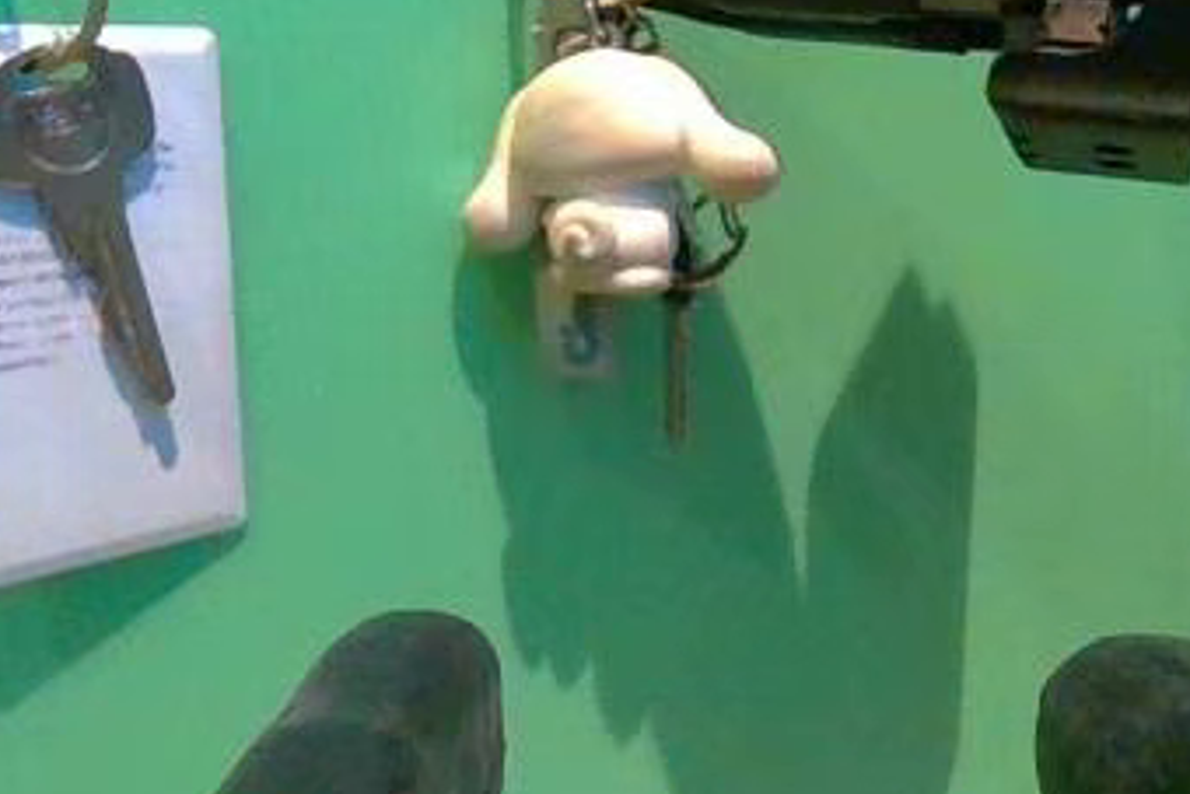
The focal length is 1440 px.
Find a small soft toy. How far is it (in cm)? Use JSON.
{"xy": [603, 138], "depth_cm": 22.1}
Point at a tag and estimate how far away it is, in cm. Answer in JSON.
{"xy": [57, 470], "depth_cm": 22.7}
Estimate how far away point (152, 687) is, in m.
0.261
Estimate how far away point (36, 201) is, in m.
0.206
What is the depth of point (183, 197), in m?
0.221
